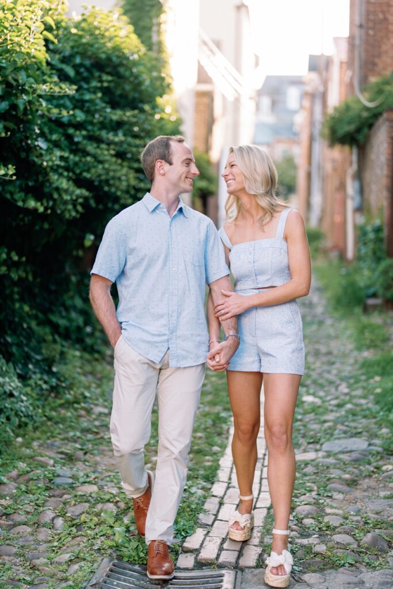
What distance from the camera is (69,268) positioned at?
7676 mm

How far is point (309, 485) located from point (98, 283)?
2.13 m

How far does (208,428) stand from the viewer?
19.5 feet

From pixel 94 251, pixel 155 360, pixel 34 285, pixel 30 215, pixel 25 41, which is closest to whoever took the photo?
pixel 155 360

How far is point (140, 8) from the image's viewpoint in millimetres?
10773

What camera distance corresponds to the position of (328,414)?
6.22 m

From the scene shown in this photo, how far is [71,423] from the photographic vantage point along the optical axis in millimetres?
5645

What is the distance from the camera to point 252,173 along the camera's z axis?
350cm

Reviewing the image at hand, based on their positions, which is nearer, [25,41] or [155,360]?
[155,360]

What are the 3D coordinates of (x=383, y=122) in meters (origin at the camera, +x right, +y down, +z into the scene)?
(3.08, -2.84, 11.47)

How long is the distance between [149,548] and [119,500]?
958 millimetres

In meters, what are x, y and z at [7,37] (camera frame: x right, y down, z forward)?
(-1.13, -1.53, 4.16)

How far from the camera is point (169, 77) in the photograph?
8.28 m

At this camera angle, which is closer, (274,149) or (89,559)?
(89,559)

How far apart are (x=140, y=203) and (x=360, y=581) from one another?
207 centimetres

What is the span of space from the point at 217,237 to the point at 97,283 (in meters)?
0.65

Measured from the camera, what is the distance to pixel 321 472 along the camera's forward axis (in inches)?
190

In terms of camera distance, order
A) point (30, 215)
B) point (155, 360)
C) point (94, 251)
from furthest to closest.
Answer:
point (94, 251) > point (30, 215) > point (155, 360)

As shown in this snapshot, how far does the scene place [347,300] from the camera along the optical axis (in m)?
11.6

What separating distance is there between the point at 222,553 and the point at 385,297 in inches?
304

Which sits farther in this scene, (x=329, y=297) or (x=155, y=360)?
(x=329, y=297)

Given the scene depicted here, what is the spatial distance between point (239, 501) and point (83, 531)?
3.04ft

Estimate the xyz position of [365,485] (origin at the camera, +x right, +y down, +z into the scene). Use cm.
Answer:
(111, 126, 459)
